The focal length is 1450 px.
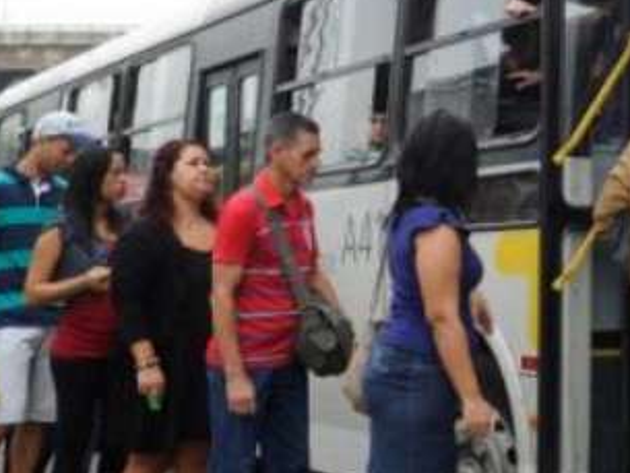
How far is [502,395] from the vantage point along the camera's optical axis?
18.0ft

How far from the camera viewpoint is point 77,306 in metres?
5.98

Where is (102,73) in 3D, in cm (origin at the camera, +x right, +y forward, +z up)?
(-159, 1112, 123)

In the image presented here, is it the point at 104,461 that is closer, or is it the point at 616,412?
the point at 616,412

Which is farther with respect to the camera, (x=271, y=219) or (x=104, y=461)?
(x=104, y=461)

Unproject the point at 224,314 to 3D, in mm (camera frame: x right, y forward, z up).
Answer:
(-299, 4899, -261)

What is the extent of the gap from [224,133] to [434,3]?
2494mm

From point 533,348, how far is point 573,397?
1.19 ft

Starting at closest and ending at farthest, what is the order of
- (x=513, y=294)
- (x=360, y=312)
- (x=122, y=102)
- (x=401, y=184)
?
1. (x=401, y=184)
2. (x=513, y=294)
3. (x=360, y=312)
4. (x=122, y=102)

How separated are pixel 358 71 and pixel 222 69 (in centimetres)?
183

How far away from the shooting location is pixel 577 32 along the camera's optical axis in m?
5.01

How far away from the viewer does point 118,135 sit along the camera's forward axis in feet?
34.7

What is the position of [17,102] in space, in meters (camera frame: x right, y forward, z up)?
(-2.86, 14.37, 1.30)

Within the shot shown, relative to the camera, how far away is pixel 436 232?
14.2 feet

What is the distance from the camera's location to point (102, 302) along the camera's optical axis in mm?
5968

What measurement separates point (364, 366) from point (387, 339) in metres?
0.20

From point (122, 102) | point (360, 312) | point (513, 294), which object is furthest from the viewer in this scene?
point (122, 102)

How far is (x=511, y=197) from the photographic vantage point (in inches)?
216

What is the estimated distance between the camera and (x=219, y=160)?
27.8 feet

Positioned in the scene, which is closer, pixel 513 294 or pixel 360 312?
pixel 513 294

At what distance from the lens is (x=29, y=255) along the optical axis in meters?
6.44

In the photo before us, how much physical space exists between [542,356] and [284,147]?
113cm

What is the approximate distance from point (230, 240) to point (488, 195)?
1200 millimetres
